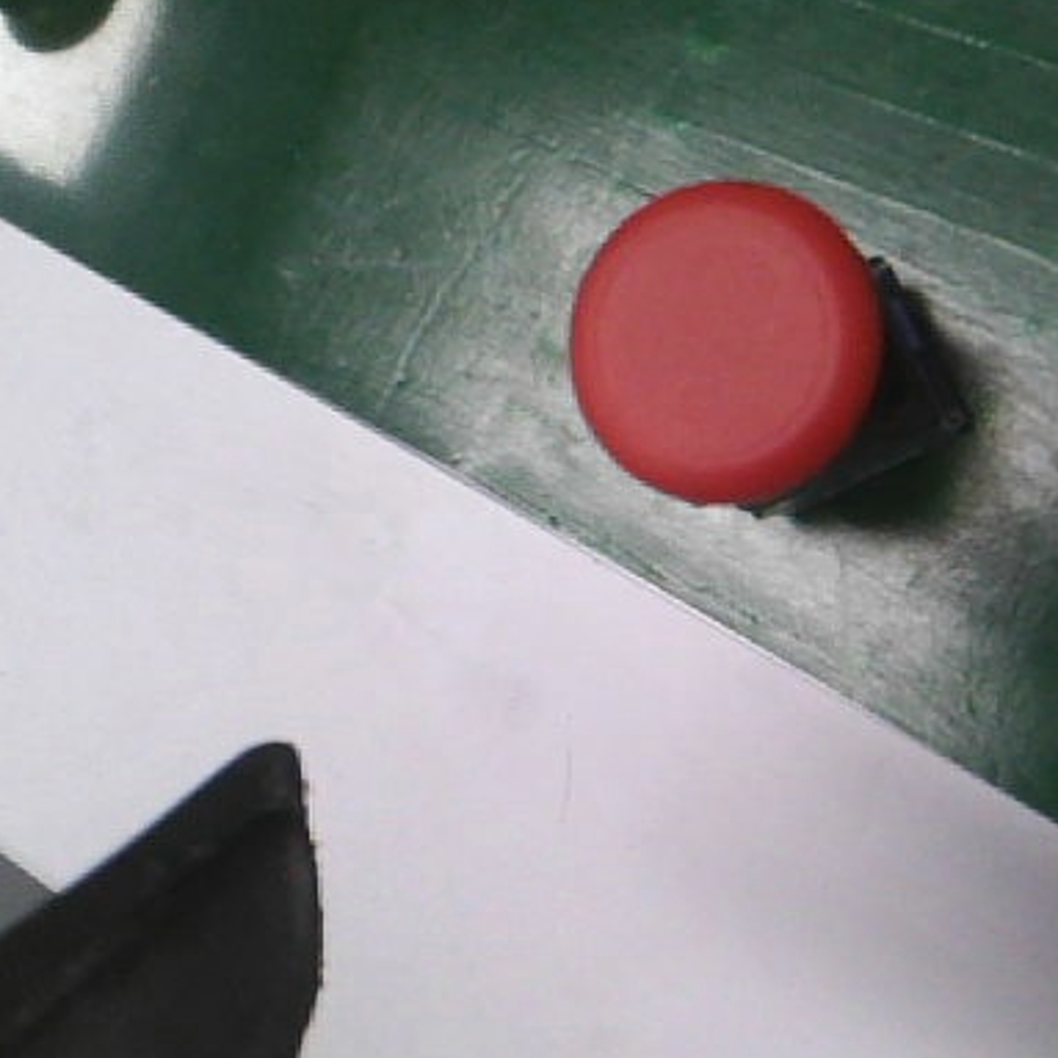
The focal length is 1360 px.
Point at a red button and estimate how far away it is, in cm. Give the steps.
Location: (725, 332)
Edges: (727, 183), (727, 501)
Span in pixels = 501 - 183 = 318 px
Physical span: about 3.6 cm
Depth = focal length * physical span / span in pixels = 1360 * 3.6 / 318 = 15.4 cm
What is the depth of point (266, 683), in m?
0.335
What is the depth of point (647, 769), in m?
0.308
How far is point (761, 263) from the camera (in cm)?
15.1
